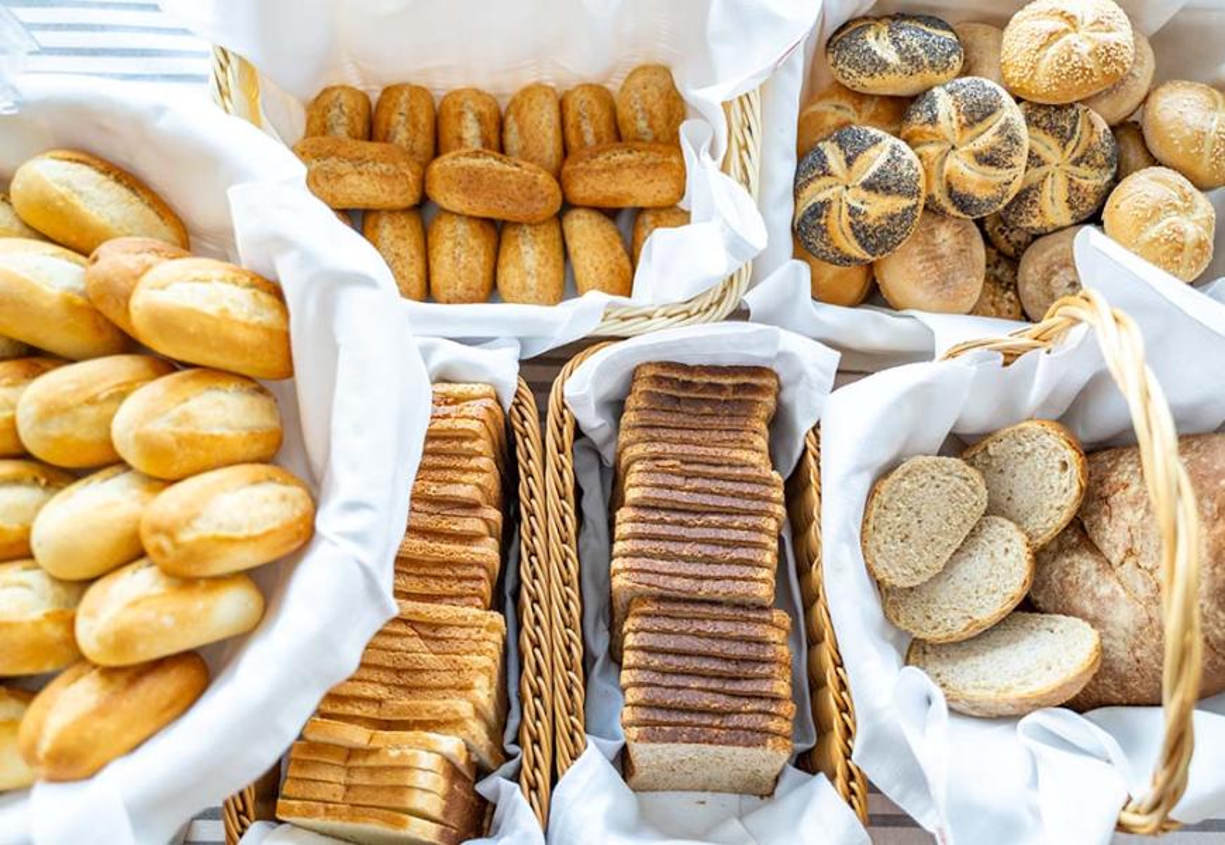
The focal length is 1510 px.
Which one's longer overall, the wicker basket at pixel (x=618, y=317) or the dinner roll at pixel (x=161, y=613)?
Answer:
the wicker basket
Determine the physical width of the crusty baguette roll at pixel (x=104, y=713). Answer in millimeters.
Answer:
58 mm
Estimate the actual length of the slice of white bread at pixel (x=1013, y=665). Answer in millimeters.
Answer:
135 mm
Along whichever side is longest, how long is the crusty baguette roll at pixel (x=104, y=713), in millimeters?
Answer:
115 mm
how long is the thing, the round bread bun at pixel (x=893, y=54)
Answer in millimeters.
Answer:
107 mm
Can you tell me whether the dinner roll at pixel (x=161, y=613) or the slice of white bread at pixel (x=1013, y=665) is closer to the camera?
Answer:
the dinner roll
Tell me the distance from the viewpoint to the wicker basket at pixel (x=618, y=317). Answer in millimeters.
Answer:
1174 mm
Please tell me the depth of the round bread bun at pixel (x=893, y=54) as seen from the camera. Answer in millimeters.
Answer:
1191 mm
